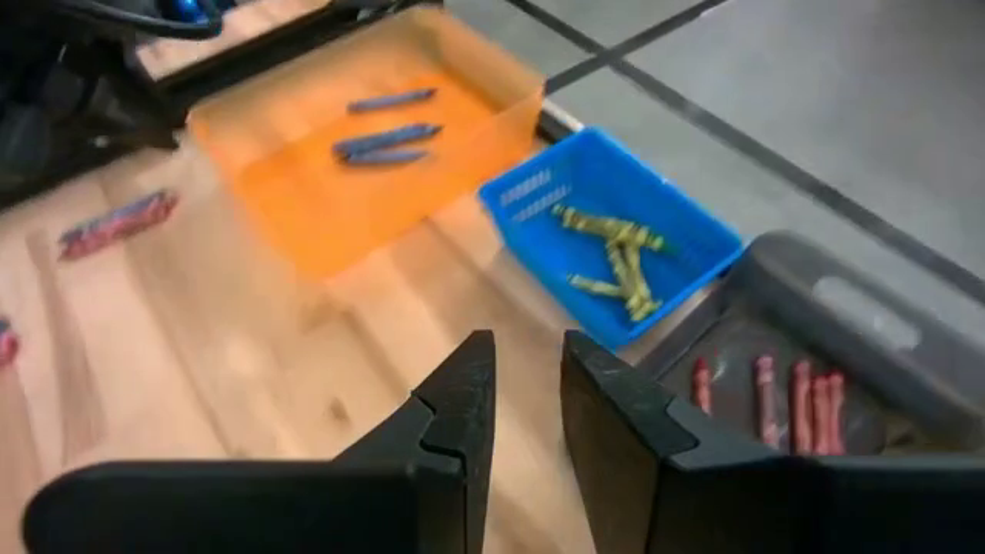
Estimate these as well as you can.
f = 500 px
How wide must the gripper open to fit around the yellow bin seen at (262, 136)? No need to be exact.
Around 270 mm
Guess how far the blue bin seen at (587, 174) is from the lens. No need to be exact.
Around 412 mm
